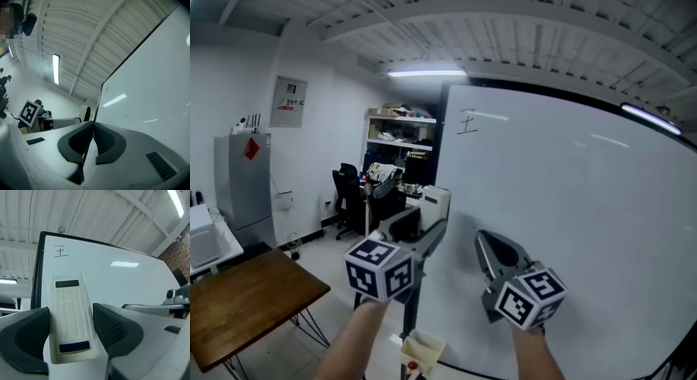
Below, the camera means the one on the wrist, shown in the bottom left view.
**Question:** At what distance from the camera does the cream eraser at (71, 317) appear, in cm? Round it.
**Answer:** 10 cm

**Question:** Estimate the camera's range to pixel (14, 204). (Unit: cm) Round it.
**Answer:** 53 cm

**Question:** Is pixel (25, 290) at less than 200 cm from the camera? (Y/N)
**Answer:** N

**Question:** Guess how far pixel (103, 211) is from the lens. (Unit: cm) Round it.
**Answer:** 123 cm

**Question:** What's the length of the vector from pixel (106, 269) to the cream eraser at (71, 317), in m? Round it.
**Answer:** 0.17 m

